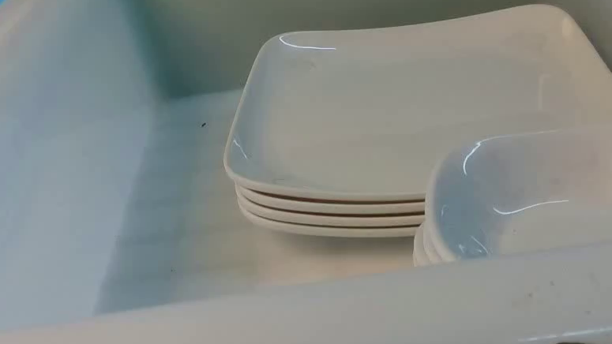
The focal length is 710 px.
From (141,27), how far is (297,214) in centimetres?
28.8

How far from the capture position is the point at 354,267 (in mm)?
380

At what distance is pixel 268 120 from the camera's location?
0.468 metres

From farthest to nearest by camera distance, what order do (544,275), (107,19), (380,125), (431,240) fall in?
1. (107,19)
2. (380,125)
3. (431,240)
4. (544,275)

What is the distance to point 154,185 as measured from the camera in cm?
49.4

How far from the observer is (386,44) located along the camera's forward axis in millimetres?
544

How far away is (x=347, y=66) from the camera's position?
527 millimetres

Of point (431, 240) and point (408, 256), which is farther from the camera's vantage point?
point (408, 256)

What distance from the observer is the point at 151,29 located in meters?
0.603

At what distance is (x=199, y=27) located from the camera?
23.87 inches

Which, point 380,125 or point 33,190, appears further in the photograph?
point 380,125

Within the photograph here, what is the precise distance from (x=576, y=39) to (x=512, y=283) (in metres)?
0.376

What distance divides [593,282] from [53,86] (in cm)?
33.7

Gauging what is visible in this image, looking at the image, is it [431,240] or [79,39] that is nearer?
[431,240]

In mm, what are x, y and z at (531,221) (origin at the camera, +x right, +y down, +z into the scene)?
(94, 20, 292)

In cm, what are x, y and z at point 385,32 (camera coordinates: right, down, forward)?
(6.2, -10.8, 55.6)

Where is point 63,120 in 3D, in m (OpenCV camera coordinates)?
(-0.136, -0.029, 0.412)

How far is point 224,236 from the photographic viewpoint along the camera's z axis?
16.77 inches

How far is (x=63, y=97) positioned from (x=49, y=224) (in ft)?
0.290

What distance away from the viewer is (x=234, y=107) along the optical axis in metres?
0.591

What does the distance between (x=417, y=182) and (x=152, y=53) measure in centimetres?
30.3

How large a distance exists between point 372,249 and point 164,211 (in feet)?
0.485

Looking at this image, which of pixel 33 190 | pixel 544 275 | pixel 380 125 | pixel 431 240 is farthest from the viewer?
pixel 380 125
